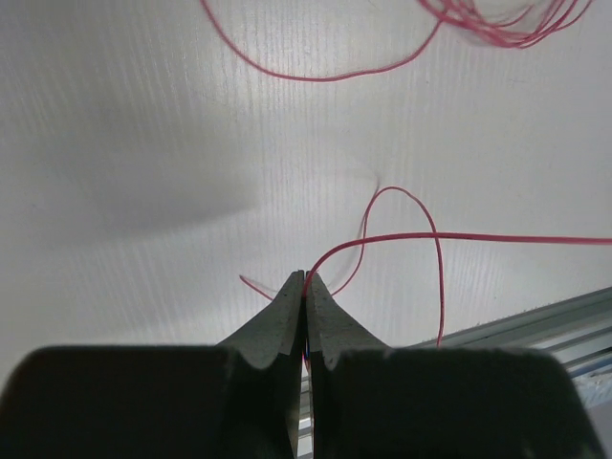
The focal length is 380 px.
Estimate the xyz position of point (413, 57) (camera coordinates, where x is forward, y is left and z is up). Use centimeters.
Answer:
(17.5, -5.5, 8.7)

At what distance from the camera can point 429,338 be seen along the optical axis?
0.890ft

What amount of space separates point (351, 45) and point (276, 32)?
3.4 cm

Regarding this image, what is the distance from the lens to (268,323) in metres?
0.092

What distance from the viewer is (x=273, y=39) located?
0.154m

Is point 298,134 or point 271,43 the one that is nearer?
point 271,43

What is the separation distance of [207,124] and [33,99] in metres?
0.063

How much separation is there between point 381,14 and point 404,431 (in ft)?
0.586

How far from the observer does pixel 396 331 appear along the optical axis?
0.257 metres

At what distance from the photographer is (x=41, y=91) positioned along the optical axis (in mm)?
139

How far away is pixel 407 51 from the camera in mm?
173

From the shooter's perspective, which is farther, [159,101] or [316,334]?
[159,101]

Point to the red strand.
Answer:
(387, 237)

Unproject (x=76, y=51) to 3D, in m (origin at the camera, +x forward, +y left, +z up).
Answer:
(0.137, 0.081, 0.070)

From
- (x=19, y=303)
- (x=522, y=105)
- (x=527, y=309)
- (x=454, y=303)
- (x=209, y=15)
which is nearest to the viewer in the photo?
(x=209, y=15)

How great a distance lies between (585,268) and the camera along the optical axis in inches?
11.44

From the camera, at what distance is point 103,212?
165 millimetres

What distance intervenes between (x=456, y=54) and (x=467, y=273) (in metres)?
0.140
